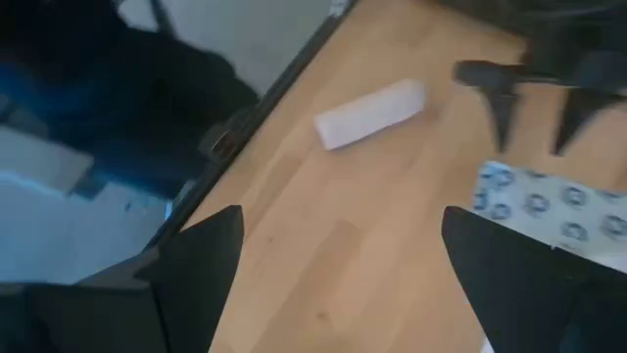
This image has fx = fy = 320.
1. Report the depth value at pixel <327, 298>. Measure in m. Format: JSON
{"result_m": 0.418}
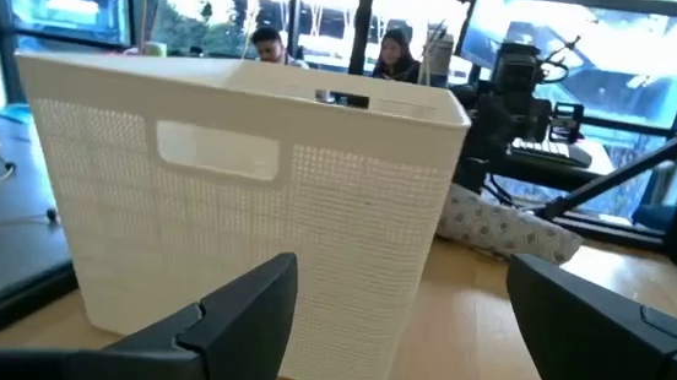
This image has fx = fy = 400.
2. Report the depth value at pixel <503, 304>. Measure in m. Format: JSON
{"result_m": 0.459}
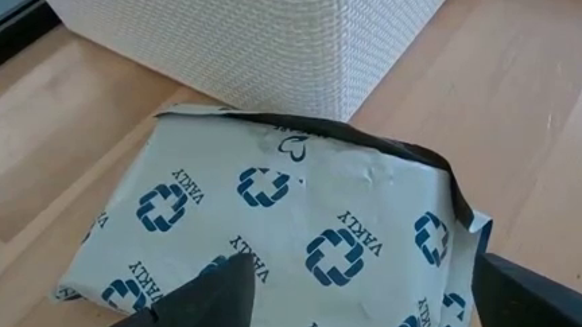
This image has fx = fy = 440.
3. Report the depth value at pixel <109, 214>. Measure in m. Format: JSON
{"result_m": 0.213}
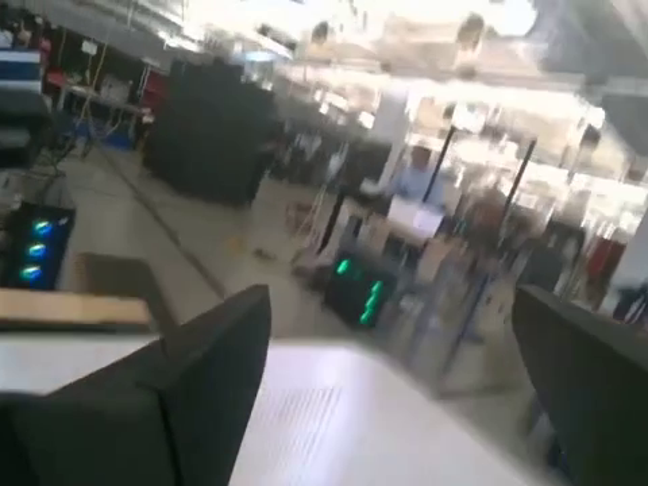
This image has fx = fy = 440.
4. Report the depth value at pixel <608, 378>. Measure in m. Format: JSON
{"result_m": 0.070}
